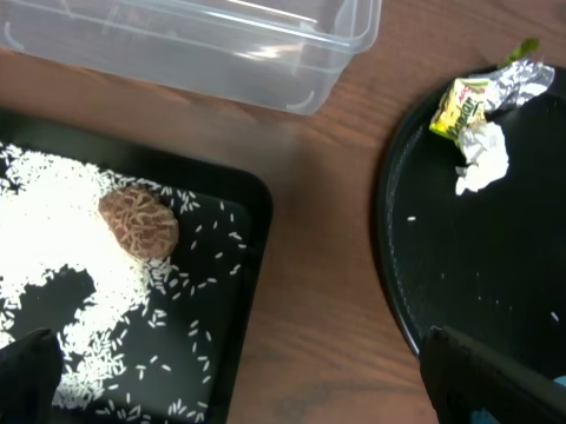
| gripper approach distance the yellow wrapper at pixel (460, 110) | 259 mm |
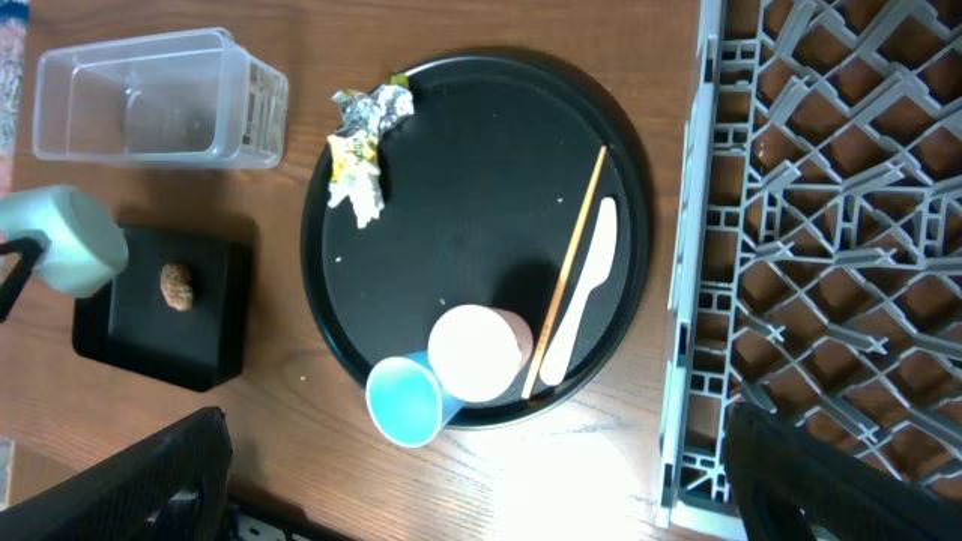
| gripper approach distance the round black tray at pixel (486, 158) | 407 mm |
